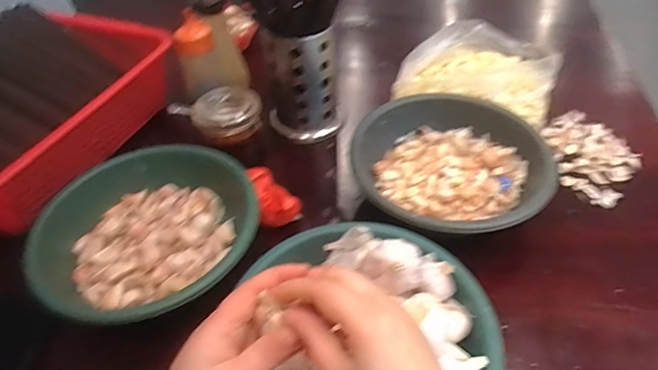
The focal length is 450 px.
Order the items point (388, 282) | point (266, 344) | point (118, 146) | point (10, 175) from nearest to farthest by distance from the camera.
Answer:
point (266, 344) → point (388, 282) → point (10, 175) → point (118, 146)

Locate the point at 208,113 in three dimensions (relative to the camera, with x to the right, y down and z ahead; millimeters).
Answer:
(-159, -94, 591)

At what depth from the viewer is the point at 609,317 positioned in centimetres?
45.4

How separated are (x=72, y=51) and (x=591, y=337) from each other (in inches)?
30.56

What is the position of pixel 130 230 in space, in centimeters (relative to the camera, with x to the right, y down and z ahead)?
(-22.6, 5.2, 51.2)

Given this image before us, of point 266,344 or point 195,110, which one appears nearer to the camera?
point 266,344

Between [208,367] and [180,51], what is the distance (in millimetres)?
458

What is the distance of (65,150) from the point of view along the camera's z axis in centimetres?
54.6

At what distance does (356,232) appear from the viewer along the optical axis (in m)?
0.433

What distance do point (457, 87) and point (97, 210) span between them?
20.11 inches

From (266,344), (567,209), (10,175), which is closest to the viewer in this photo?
(266,344)

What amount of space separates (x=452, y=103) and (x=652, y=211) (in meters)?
0.269

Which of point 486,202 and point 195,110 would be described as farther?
point 195,110

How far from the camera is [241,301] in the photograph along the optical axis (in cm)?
30.2

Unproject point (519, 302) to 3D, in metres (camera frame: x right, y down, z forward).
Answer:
(0.200, 0.124, 0.472)

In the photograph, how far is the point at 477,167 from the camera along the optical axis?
1.853 feet

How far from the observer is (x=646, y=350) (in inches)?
16.78

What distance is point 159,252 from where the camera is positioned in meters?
0.499

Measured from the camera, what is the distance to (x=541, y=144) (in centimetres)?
52.5

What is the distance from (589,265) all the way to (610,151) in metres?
0.198

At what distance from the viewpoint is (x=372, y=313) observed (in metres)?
0.256

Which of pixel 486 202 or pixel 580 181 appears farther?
pixel 580 181

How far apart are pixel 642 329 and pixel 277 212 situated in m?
0.391
